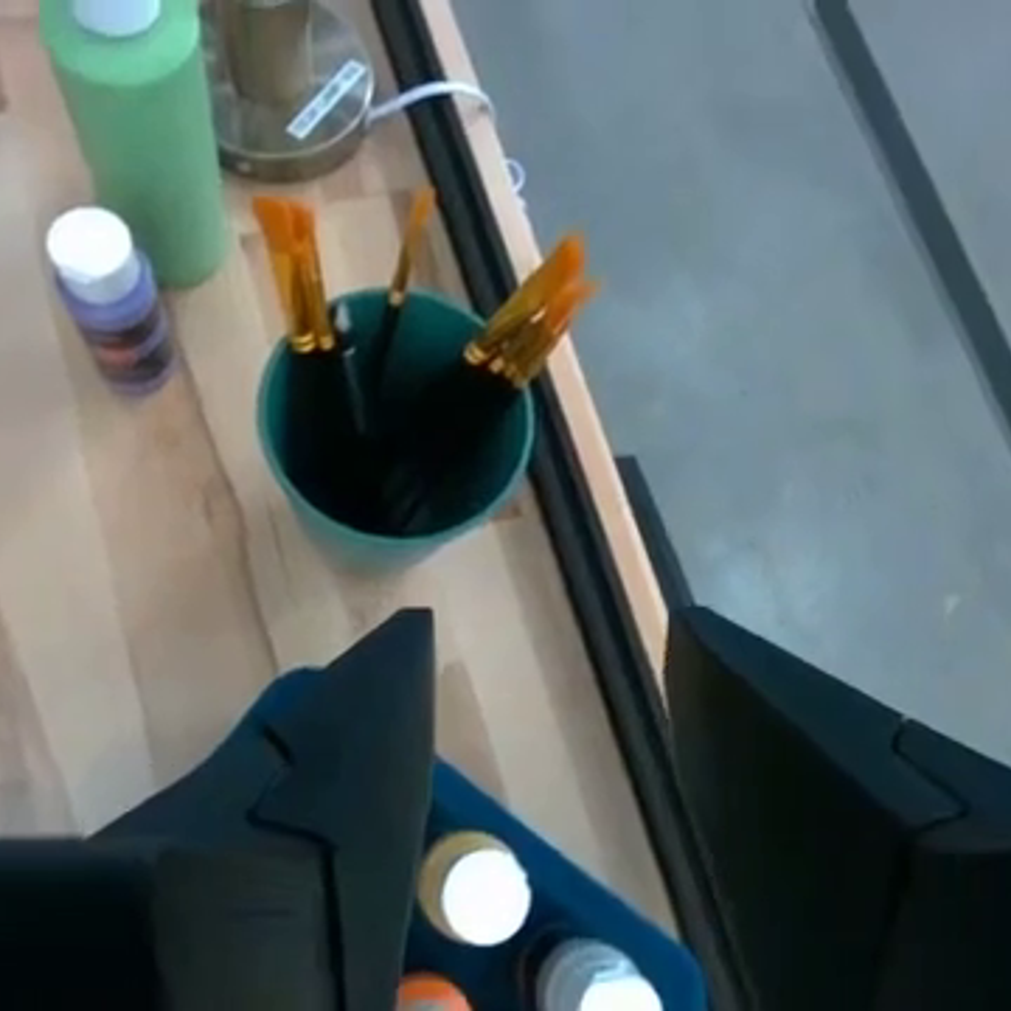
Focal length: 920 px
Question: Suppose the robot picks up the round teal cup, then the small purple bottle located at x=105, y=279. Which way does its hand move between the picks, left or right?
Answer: left

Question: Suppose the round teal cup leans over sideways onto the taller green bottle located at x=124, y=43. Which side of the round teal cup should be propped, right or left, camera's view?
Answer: left

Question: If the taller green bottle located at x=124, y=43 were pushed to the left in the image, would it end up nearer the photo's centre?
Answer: no

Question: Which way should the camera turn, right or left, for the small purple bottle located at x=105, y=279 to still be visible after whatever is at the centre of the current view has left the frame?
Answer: left

